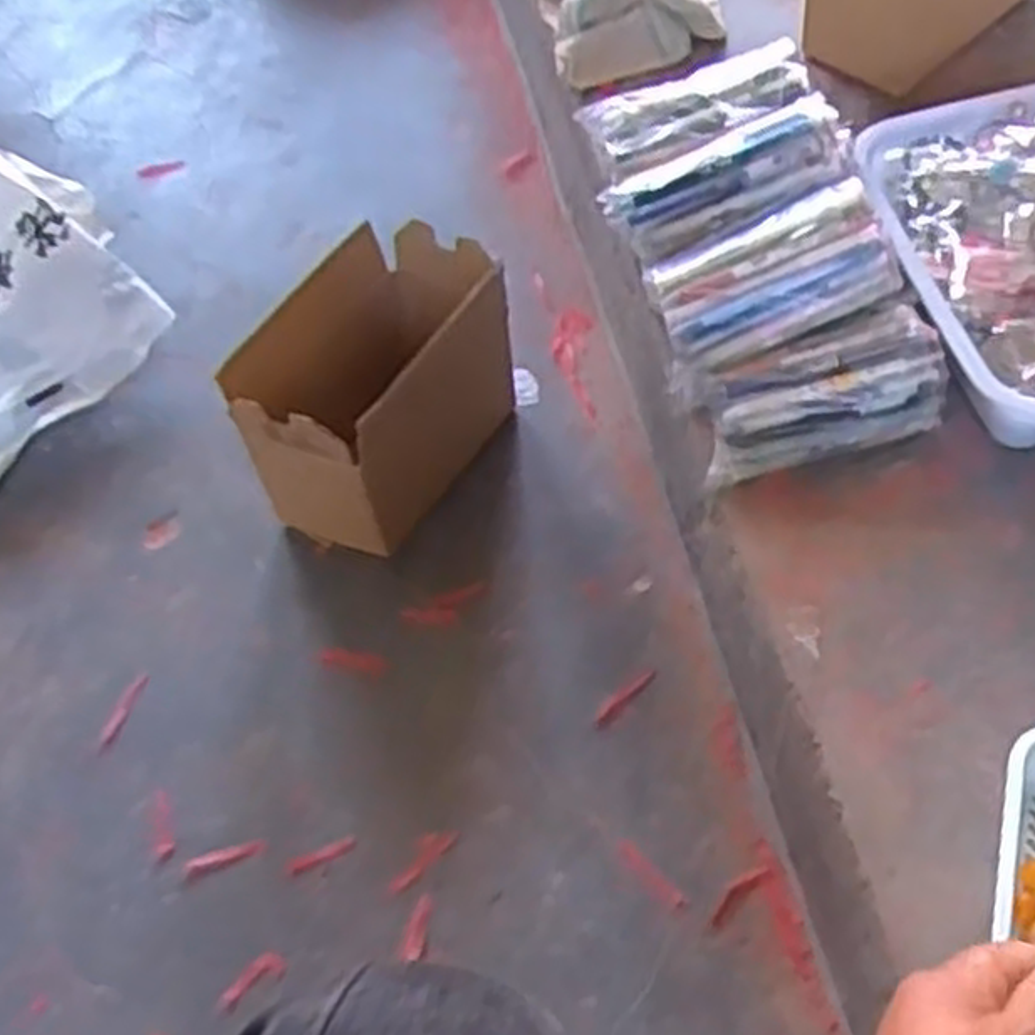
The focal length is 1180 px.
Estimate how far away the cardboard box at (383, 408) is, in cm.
93.3
